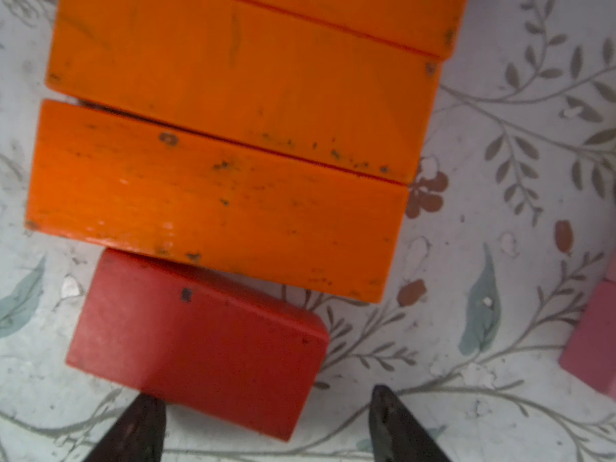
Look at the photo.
> Need the left-right offset of the red block at column 198, row 341 wrt the fingertips. [inches] Use a full sentence.
The horizontal offset in the image from the tool tip to the red block at column 198, row 341 is 0.7 inches to the left.
> How far is the red block at column 198, row 341 from the tool's pointing line, up or down, in the wrist camera image in inches? Use a full sentence.
In the gripper's frame, the red block at column 198, row 341 sits relative to its pointing line, up or down, at 0.9 inches up.
> Depth reading at the red block at column 198, row 341 in inches? Use a full sentence.
Looking through the camera, the red block at column 198, row 341 is about 3.3 inches away.
